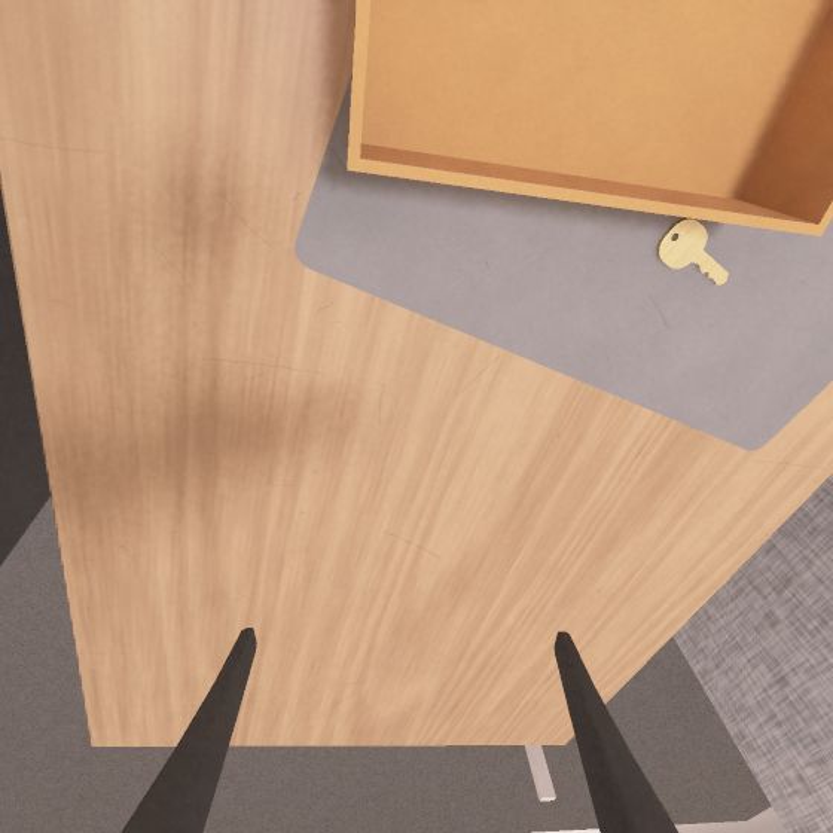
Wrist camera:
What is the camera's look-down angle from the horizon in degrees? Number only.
55
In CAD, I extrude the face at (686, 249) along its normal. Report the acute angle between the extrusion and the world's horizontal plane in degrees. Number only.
90
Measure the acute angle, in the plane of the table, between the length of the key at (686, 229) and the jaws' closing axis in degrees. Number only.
33
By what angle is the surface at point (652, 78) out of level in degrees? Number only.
0
